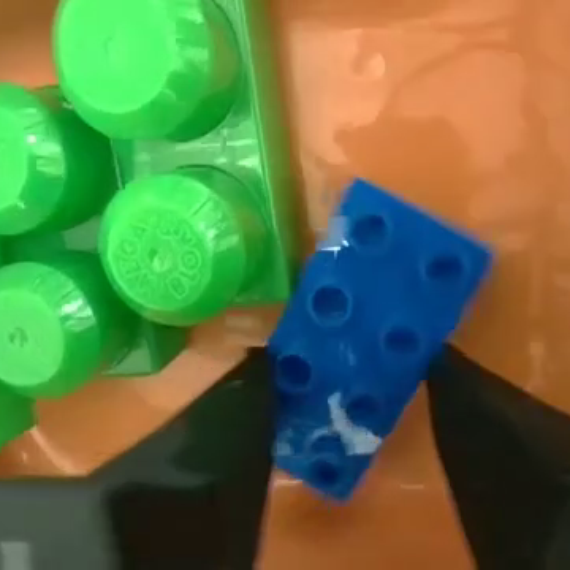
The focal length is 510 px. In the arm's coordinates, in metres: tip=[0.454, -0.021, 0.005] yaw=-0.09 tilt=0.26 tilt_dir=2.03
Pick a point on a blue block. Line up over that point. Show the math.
Blue block: at (369, 342)
Where the gripper would land: (354, 379)
Gap right in the image ≈ 0.003 m
Gap up in the image ≈ 0.011 m
Image right, in the arm's axes = (cos(yaw), sin(yaw)) = (cos(-0.09), sin(-0.09)) = (0.996, -0.090)
Image up, in the arm's axes = (-sin(yaw), cos(yaw)) = (0.090, 0.996)
Move = gap right * image right + gap up * image up = 0.003 * (0.996, -0.090) + 0.011 * (0.090, 0.996) = (0.004, 0.011) m
New position = tip + move = (0.454, -0.021) + (0.004, 0.011) = (0.458, -0.010) m
Distance to move = sqrt(0.004^2 + 0.011^2) = 0.012 m
Lined up already (within 0.02 m)? 0.012 < 0.02, so yes
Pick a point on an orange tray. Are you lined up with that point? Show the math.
Orange tray: at (556, 189)
Where the gripper would land: (354, 379)
Gap right in the image ≈ 0.039 m
Gap up in the image ≈ 0.040 m
Image right, in the arm's axes = (cos(yaw), sin(yaw)) = (cos(-0.09), sin(-0.09)) = (0.996, -0.090)
Image up, in the arm's axes = (-sin(yaw), cos(yaw)) = (0.090, 0.996)
Move = gap right * image right + gap up * image up = 0.039 * (0.996, -0.090) + 0.040 * (0.090, 0.996) = (0.042, 0.036) m
New position = tip + move = (0.454, -0.021) + (0.042, 0.036) = (0.496, 0.015) m
Distance to move = sqrt(0.042^2 + 0.036^2) = 0.055 m
Lined up (within 0.02 m)? 0.055 >= 0.02, so no
